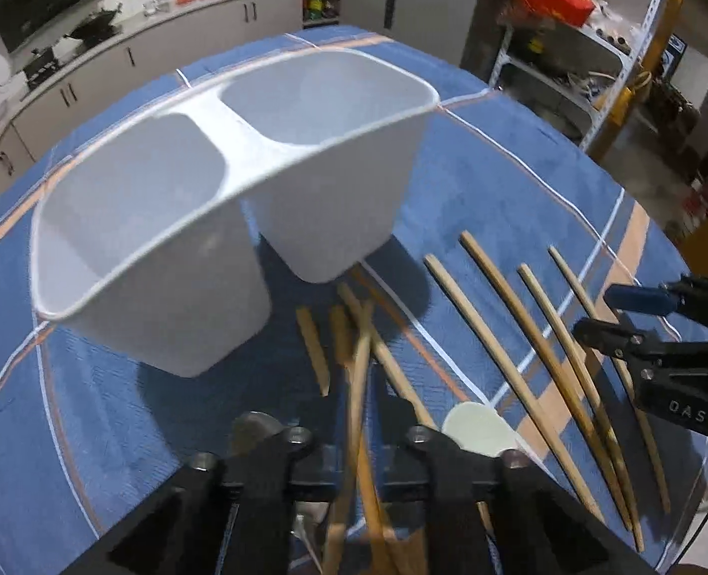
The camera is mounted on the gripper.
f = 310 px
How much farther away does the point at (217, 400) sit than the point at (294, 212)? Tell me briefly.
3.0 cm more distance.

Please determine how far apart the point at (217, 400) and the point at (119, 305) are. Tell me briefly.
Close to 8.2 cm.

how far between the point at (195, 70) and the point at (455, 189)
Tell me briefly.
Close to 38.9 cm.

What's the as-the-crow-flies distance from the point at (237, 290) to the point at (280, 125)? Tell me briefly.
Best guess: 8.0 cm.

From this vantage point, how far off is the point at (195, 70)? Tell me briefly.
About 30.7 cm from the camera.

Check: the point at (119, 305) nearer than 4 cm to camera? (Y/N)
N

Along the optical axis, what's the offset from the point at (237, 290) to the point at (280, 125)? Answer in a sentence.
The point at (280, 125) is farther by 2.1 cm.

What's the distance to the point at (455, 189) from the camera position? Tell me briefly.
20.3 cm or so.

